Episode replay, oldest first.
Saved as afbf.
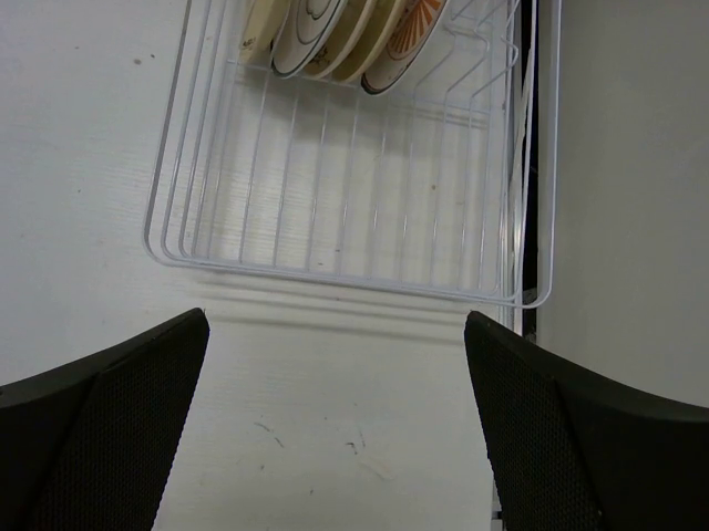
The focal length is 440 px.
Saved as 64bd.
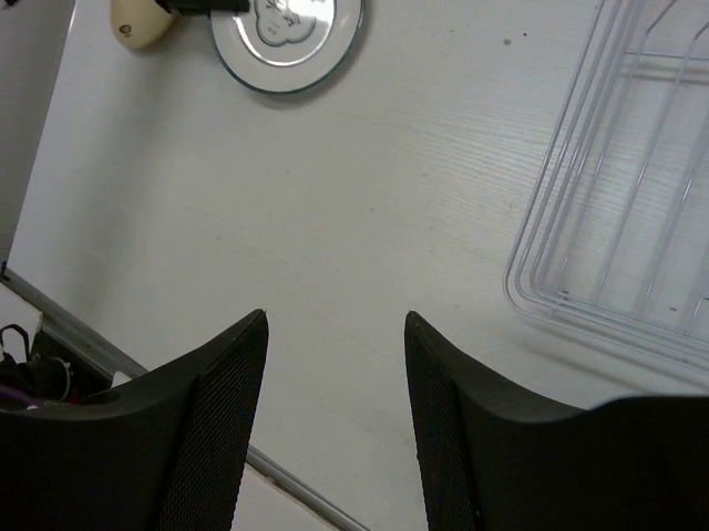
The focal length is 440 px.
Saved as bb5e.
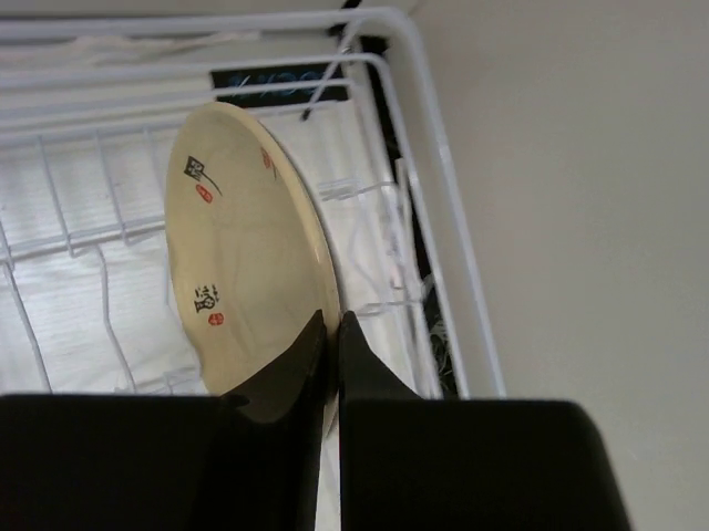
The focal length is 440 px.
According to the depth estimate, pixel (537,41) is 26 cm from the camera.
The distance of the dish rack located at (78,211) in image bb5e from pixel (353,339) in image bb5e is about 26 cm.
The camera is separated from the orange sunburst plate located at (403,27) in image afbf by 37 cm.
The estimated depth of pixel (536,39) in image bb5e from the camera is 26 cm.
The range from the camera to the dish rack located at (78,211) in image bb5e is 29 cm.
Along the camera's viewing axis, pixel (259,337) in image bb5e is 20 cm out.
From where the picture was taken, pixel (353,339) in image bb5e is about 11 cm away.
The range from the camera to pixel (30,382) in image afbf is 8 cm.
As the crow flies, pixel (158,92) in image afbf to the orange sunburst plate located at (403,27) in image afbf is 24 cm.
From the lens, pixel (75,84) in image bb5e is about 29 cm away.
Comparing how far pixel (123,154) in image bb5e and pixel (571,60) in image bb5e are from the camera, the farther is pixel (123,154) in image bb5e.
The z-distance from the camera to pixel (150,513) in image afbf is 11 cm.
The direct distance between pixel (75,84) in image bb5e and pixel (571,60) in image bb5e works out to 31 cm.
